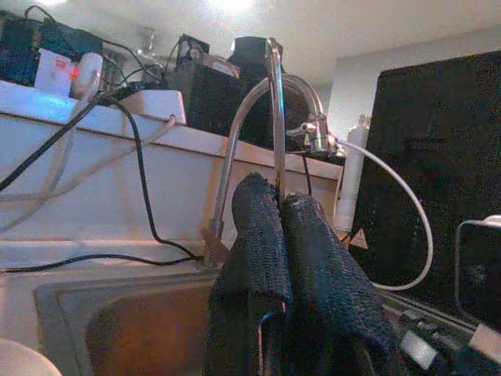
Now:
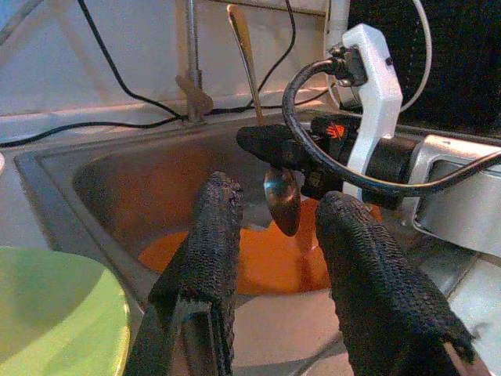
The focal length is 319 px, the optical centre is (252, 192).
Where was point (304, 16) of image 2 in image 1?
[319, 179]
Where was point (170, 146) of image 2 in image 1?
[181, 291]
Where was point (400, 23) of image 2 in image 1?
[404, 208]
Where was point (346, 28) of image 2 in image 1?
[356, 199]
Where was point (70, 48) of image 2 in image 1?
[116, 190]
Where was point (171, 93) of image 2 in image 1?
[191, 234]
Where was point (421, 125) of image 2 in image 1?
[422, 304]
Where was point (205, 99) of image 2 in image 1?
[223, 250]
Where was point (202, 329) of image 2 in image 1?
on the gripper
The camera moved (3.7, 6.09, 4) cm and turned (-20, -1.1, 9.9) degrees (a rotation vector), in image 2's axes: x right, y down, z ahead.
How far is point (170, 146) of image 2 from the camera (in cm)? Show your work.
Match in image 1: (181, 291)
Lens distortion: small
Corrected for the turn = (181, 291) rotated by (20, 1.1, -9.9) degrees = (199, 187)
Shift in y = 187 - 146 = 41 px
Pixels from centre = 187 - 192 = -5 px
Depth = (focal length * move down - pixels from centre * move ahead) / shift = (319 * 6.09 - (-5) * 4) / 41 = (1942.71 - (-20)) / 41 = 1962.71 / 41 = 47.9 cm
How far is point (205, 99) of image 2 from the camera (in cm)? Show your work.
Match in image 1: (223, 250)
Lens distortion: small
Corrected for the turn = (223, 250) rotated by (20, 1.1, -9.9) degrees = (230, 142)
Shift in y = 142 - 99 = 43 px
Pixels from centre = 142 - 192 = -50 px
Depth = (focal length * move down - pixels from centre * move ahead) / shift = (319 * 6.09 - (-50) * 4) / 43 = (1942.71 - (-200)) / 43 = 2142.71 / 43 = 49.8 cm
